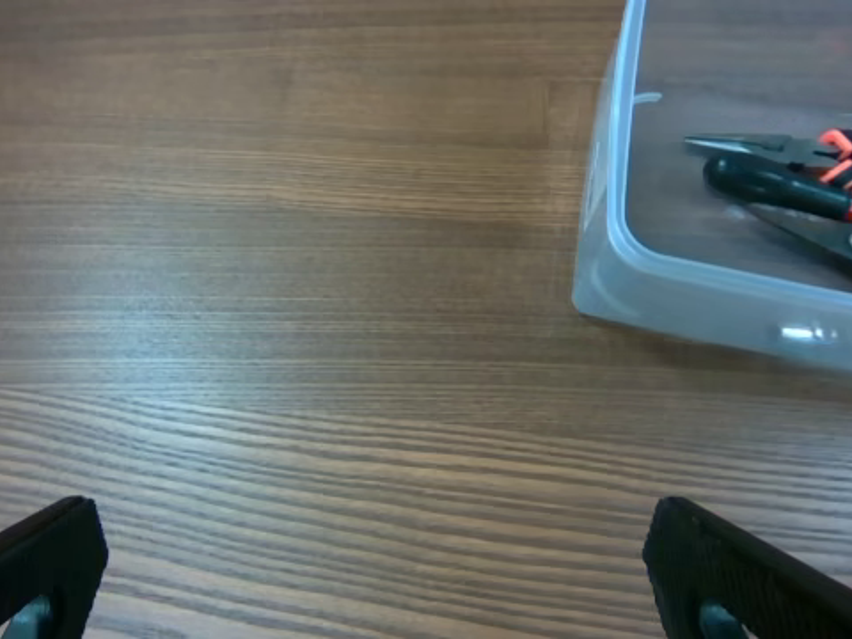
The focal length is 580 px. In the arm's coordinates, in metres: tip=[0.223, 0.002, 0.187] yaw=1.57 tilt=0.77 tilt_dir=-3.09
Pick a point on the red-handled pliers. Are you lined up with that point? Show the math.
Red-handled pliers: at (828, 157)
Spot straight below the gripper: (400, 514)
Gap right in the picture ≈ 0.246 m
Gap up in the picture ≈ 0.194 m
Picture right, in the arm's axes = (cos(yaw), sin(yaw)) = (cos(1.57), sin(1.57)) = (0.001, 1.000)
Picture up, in the arm's axes = (-sin(yaw), cos(yaw)) = (-1.000, 0.001)
Move = gap right × picture right + gap up × picture up = 0.246 × (0.001, 1.000) + 0.194 × (-1.000, 0.001) = (-0.194, 0.246) m
Goal = tip + move = (0.223, 0.002) + (-0.194, 0.246) = (0.029, 0.248) m
Distance to move = √((-0.194)² + 0.246²) = 0.313 m
Lined up (within 0.02 m)? 0.313 ≥ 0.02, so no
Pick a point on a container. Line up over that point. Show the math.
Container: at (799, 68)
Spot straight below the gripper: (400, 514)
Gap right in the picture ≈ 0.250 m
Gap up in the picture ≈ 0.263 m
Picture right, in the arm's axes = (cos(yaw), sin(yaw)) = (cos(1.57), sin(1.57)) = (0.001, 1.000)
Picture up, in the arm's axes = (-sin(yaw), cos(yaw)) = (-1.000, 0.001)
Move = gap right × picture right + gap up × picture up = 0.250 × (0.001, 1.000) + 0.263 × (-1.000, 0.001) = (-0.263, 0.250) m
Goal = tip + move = (0.223, 0.002) + (-0.263, 0.250) = (-0.040, 0.252) m
Distance to move = √((-0.263)² + 0.250²) = 0.363 m
Lined up to begin with (within 0.02 m)? 0.363 ≥ 0.02, so no
